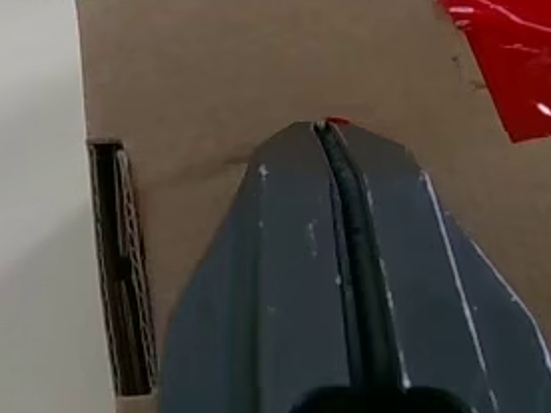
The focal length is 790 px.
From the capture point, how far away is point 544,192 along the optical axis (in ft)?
0.323

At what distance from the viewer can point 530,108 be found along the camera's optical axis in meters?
0.103

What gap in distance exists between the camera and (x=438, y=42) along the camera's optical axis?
10.7 cm

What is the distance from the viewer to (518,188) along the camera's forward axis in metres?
0.099

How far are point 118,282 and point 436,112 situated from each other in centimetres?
4.7

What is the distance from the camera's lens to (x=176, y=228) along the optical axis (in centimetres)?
9.9

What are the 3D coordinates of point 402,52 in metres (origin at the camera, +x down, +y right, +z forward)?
(-0.021, 0.017, 0.107)

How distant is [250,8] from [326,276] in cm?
5.6

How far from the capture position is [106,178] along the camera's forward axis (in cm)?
10.3

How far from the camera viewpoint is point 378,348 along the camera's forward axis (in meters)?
0.062

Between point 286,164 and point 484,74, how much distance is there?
3.9 centimetres

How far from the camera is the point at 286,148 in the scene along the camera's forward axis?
8.6 centimetres

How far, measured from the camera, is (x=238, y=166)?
101mm

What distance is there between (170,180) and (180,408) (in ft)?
0.147

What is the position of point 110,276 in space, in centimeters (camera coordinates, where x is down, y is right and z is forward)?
(0.9, -2.1, 10.3)

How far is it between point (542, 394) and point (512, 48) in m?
0.059

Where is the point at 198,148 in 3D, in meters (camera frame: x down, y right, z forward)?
(-0.008, -0.010, 0.103)
